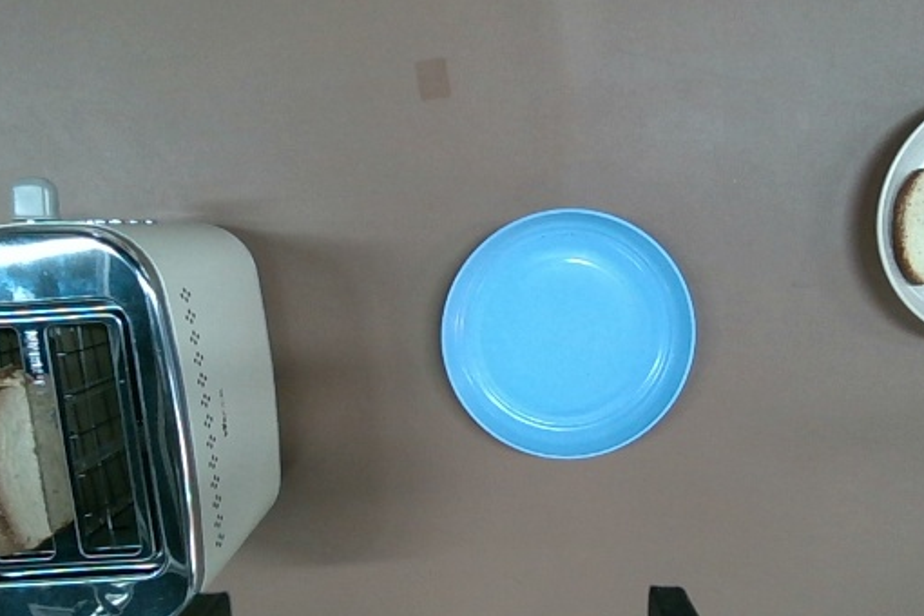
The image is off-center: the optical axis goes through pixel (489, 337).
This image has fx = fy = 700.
where's the toaster relative to the fingertips? xyz in cm, axes x right, y down, z forward Answer: [-19.1, -7.2, 22.8]
